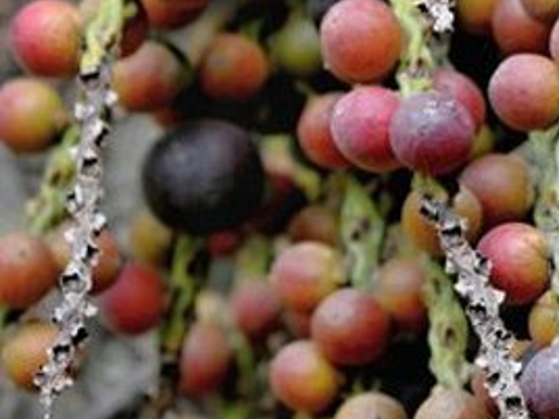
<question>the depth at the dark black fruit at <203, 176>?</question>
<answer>Approximately 53.1 cm.</answer>
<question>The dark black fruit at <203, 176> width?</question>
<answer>Probably around 1.9 cm.</answer>
